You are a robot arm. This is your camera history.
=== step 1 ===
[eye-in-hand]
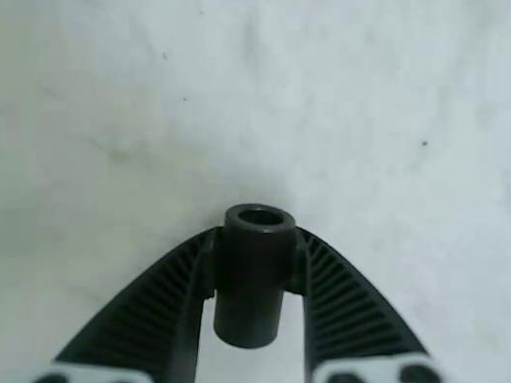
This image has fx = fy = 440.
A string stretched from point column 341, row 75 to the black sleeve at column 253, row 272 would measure 0.06 m.
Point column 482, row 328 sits 0.14 m from the camera.
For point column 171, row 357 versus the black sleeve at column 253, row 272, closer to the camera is point column 171, row 357.
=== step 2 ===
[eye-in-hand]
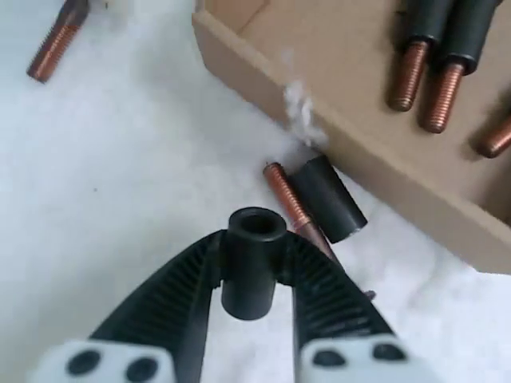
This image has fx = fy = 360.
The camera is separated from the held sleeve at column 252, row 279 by 0.12 m.
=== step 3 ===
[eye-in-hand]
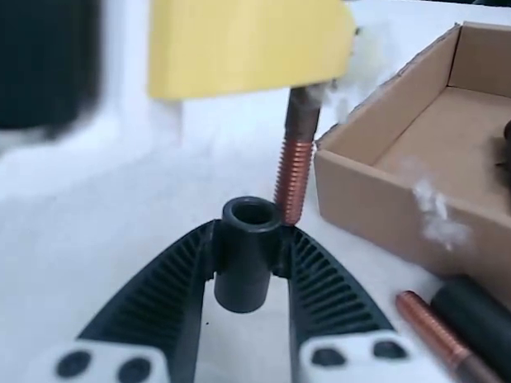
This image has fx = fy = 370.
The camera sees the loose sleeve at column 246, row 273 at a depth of 0.12 m.
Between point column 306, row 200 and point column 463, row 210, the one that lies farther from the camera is point column 306, row 200.
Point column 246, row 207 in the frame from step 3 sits 0.13 m from the camera.
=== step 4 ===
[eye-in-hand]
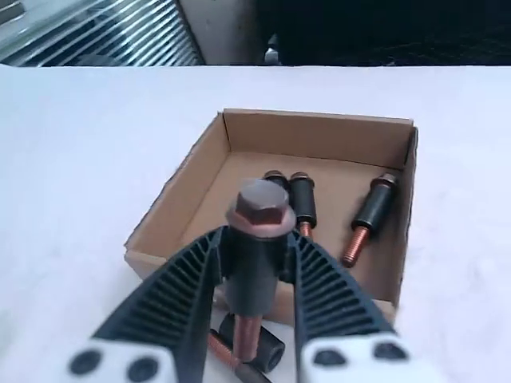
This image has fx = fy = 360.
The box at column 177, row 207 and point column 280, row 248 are 0.16 m apart.
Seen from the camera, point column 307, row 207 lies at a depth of 0.25 m.
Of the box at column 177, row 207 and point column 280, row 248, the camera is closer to point column 280, row 248.
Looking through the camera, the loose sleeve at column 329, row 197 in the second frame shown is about 0.14 m away.
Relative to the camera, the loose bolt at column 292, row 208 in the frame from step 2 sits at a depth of 0.15 m.
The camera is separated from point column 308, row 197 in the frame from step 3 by 0.20 m.
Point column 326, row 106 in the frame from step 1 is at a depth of 0.12 m.
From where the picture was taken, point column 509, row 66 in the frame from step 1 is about 0.11 m away.
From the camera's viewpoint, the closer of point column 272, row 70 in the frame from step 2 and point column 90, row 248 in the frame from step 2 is point column 272, row 70 in the frame from step 2.
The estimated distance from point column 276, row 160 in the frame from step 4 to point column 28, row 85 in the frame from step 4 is 0.50 m.
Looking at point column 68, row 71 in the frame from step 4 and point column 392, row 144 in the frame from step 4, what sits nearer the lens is point column 392, row 144 in the frame from step 4.
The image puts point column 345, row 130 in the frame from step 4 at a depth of 0.28 m.
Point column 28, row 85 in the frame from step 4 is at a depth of 0.59 m.
